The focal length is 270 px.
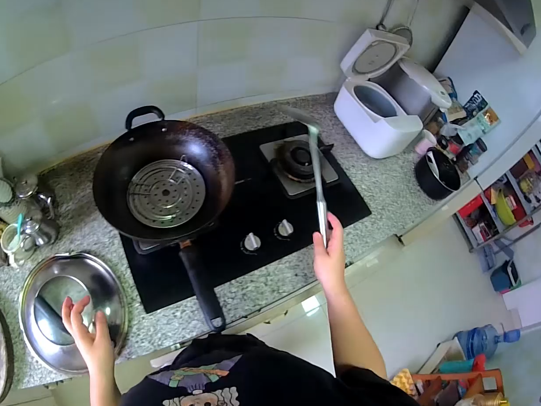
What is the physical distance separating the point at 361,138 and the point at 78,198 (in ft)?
2.976

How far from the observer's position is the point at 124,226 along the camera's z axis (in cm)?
47.0

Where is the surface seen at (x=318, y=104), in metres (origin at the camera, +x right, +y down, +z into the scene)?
(0.200, -0.393, 1.019)

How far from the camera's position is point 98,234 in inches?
23.09

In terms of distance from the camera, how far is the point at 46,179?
1.961ft

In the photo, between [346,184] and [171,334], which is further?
[346,184]

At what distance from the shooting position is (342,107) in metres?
0.898

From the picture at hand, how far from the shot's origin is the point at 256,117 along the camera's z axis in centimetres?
88.6

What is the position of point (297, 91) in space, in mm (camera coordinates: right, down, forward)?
(112, -414, 949)

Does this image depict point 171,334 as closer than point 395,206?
Yes

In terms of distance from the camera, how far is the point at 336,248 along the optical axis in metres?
0.473

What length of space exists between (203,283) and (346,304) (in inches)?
9.76

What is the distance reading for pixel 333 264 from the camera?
45.6 centimetres

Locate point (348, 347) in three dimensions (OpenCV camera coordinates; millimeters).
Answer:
(138, 232, 388)

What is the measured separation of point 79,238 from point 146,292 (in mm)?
239

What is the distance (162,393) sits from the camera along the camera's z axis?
219mm

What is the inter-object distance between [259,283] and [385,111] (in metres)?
0.738

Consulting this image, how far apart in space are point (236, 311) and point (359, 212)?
0.481 meters

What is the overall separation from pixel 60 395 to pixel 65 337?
3.228 feet

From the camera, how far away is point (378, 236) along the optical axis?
0.788 m
